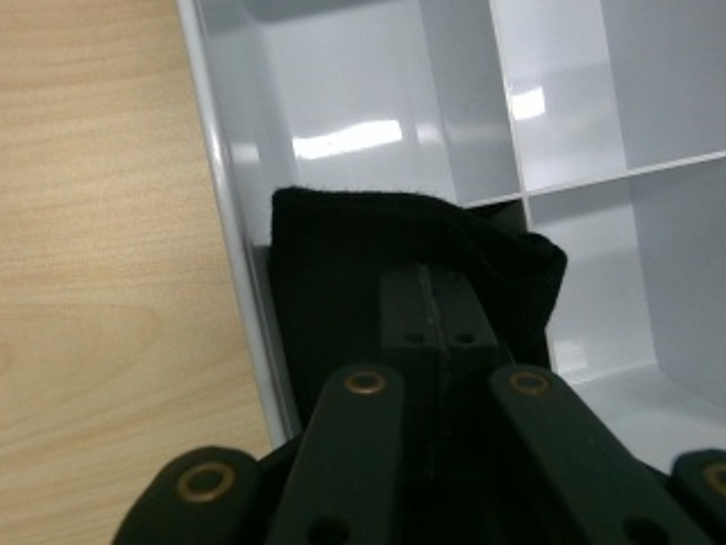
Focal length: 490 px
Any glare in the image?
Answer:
Yes, bright light reflections show on the tray's glossy surfaces.
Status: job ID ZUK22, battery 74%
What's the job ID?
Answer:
ZUK22
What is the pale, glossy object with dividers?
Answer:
A compartment tray
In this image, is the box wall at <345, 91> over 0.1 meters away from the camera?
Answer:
yes
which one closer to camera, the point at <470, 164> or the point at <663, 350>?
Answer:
the point at <470, 164>
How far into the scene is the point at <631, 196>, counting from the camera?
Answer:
0.167 meters
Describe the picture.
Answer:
A dark robot gripper is over a black cloth in a pale divided tray on a light wood-grain surface.
